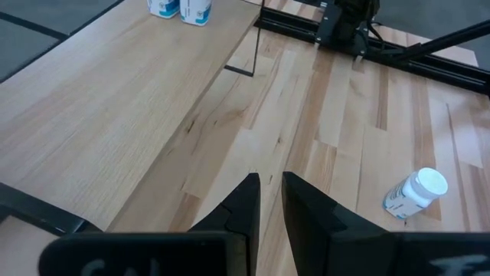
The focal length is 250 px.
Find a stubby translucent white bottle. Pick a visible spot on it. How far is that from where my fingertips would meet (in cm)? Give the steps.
Where the fingertips would meet: pixel (270, 184), depth ≈ 11.0 cm
Stubby translucent white bottle: pixel (423, 188), depth ≈ 32.1 cm
Forward = object depth - fingertip depth = 32.1 - 11.0 = 21.1 cm
Right of the fingertips ≈ 21.9 cm
Down from the fingertips ≈ 4.3 cm
Straight-line distance = √(forward² + right² + down²) = √(21.1² + 21.9² + 4.3²) = 30.7 cm
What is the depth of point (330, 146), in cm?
44.3
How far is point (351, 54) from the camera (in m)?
0.596
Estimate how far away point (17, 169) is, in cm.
21.2
